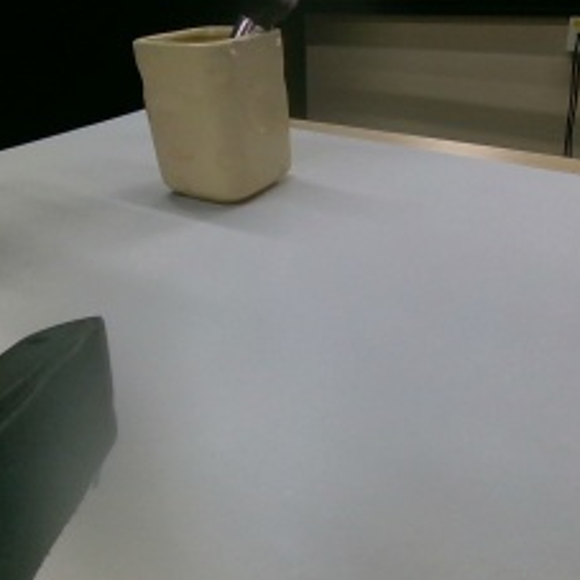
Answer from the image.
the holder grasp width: 9.9 cm
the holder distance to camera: 36.1 cm
